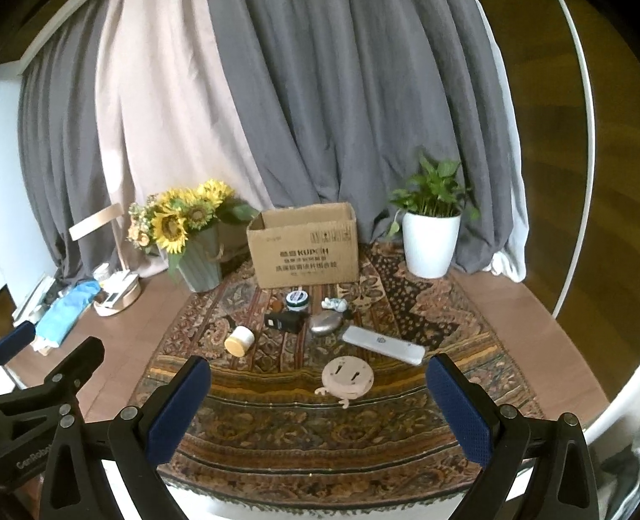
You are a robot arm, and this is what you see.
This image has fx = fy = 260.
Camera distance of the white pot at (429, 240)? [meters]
Around 0.517 m.
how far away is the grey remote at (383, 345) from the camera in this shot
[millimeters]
Around 385 mm.
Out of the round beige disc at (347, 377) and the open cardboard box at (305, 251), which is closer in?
The round beige disc.
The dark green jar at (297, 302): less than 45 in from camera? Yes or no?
Yes.
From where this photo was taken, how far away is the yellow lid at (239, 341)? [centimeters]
Around 39.4 cm.
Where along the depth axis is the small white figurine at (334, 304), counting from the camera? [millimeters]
Around 488 mm.
